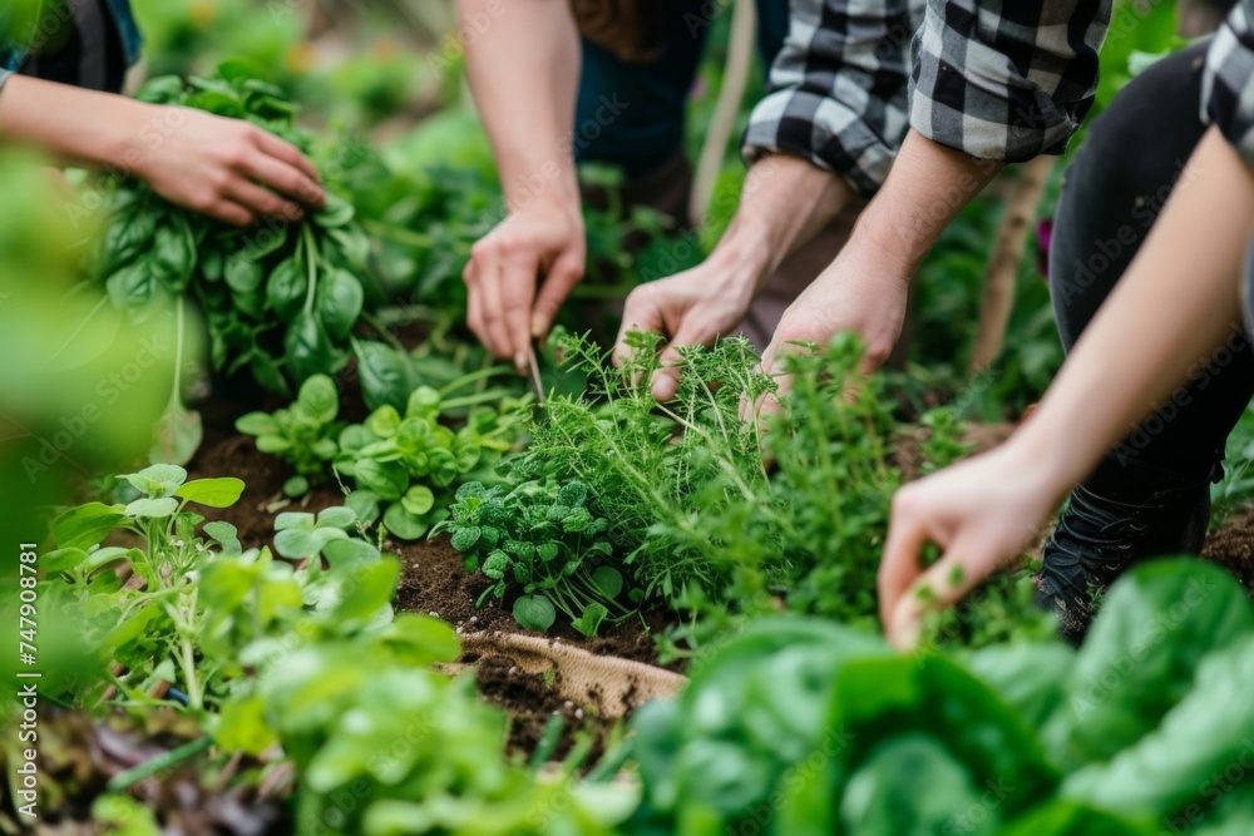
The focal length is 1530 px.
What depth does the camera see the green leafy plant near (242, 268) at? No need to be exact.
1144 millimeters
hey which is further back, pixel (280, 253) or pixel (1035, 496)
pixel (280, 253)
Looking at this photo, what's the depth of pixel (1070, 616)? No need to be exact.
963 millimeters
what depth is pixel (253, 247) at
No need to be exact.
1151 millimeters
